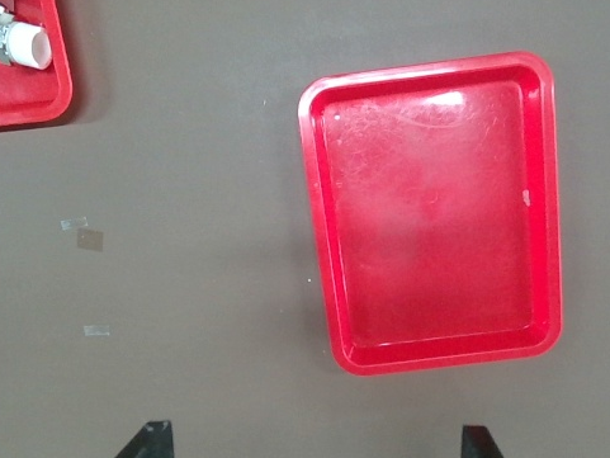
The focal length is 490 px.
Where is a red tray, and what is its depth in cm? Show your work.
Pixel: (431, 159)
Opposite edges: (421, 64), (460, 362)
Apparent size = sqrt((460 - 421)^2 + (362 - 64)^2) = 301 px
True size ≈ 32.8 cm
Distance from the camera = focal length * true size / apparent size = 490 * 32.8 / 301 = 53.4 cm
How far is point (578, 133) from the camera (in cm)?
53.5
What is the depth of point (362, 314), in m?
0.582
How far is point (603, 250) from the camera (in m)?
0.564
